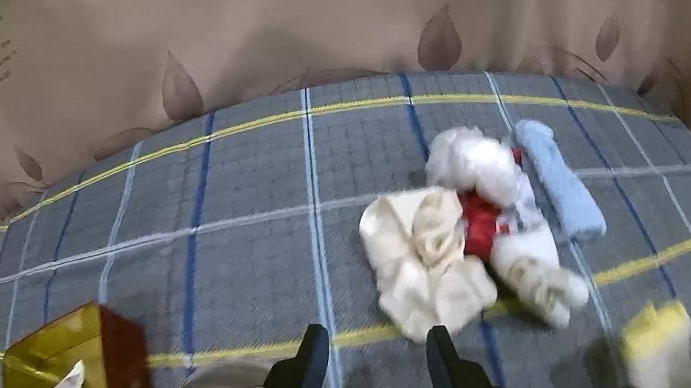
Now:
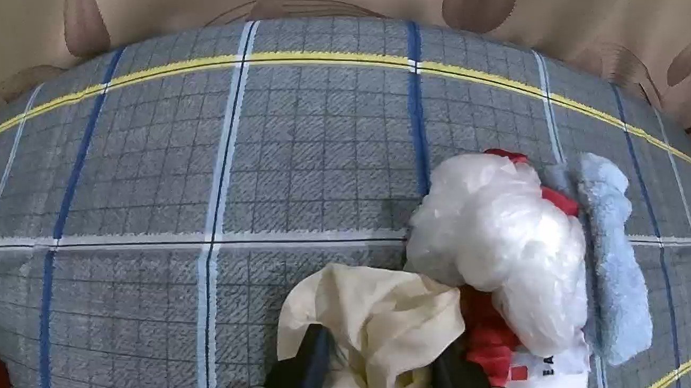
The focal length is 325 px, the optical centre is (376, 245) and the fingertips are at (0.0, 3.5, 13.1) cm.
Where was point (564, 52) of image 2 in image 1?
[508, 65]
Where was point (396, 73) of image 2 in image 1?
[400, 106]
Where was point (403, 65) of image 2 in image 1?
[403, 101]
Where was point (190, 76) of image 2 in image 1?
[275, 125]
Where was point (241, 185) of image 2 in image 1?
[324, 178]
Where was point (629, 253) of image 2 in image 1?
[562, 166]
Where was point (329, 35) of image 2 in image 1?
[355, 90]
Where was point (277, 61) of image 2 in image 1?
[327, 111]
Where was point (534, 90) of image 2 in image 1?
[488, 96]
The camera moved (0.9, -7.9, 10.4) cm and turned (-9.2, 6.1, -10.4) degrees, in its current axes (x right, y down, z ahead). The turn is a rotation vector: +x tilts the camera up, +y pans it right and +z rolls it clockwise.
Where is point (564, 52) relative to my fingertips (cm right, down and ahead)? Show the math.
Match in image 1: (508, 65)
Lens distortion: too large to triangulate
Estimated depth ≈ 20.4 cm
Right of the camera ≈ 15.9 cm
Down from the camera ≈ -16.3 cm
Offset = (right, down, depth) - fingertips = (15.9, -16.3, 20.4) - (0.0, 3.5, 13.1) = (15.9, -19.8, 7.3) cm
Would closing now pinch that exact spot? no
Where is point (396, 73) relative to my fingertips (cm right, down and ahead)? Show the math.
Match in image 1: (400, 106)
Lens distortion: noticeable, but triangulation still works here
With the camera's turn undone = (400, 106) rotated by (9.2, -6.1, 10.4) degrees = (398, 45)
Parallax in y = 45 - 73 = -28 px
Pixels from centre = 45 - 245 = -200 px
Depth = (focal length · move down - pixels from centre · move ahead) / parallax = (325 · (-7.9) - (-200) · 10.4) / (-28) = (-2567.5 - (-2080)) / (-28) = -487.5 / (-28) = 17.4 cm
Right of the camera ≈ 1.2 cm
Down from the camera ≈ -10.2 cm
Offset = (right, down, depth) - fingertips = (1.2, -10.2, 17.4) - (0.0, 3.5, 13.1) = (1.2, -13.7, 4.3) cm
Would closing now pinch that exact spot? no
